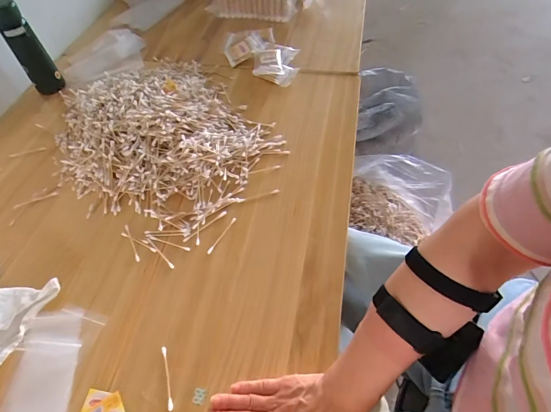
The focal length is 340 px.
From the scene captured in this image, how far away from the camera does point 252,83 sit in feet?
2.61

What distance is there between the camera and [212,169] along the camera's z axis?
0.63m

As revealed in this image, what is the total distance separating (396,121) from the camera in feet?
4.04

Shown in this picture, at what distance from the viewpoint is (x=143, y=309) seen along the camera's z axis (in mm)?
496

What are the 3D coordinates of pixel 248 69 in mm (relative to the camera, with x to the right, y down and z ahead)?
(-69, -343, 824)

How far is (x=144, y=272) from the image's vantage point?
53.3 centimetres

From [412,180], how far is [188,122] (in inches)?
27.32

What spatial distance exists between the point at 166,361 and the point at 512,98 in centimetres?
158.8

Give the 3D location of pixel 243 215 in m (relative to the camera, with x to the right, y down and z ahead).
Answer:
(-0.057, 0.016, 0.585)

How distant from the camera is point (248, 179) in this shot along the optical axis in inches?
24.80

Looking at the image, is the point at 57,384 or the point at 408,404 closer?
the point at 57,384

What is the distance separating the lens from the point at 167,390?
439mm

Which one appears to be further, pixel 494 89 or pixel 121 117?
pixel 494 89

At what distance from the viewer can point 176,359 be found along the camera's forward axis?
457 mm

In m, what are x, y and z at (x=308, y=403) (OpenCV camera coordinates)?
(0.035, 0.217, 0.391)

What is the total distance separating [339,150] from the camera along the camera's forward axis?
0.67m

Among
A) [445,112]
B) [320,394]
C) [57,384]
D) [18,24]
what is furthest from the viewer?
[445,112]

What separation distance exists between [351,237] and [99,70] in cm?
74.5

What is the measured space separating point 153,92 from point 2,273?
1.373 ft

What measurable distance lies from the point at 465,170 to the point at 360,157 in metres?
0.46

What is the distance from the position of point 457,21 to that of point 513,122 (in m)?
0.66

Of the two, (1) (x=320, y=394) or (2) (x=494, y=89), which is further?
(2) (x=494, y=89)

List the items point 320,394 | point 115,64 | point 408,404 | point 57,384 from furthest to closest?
point 115,64 > point 408,404 > point 57,384 > point 320,394
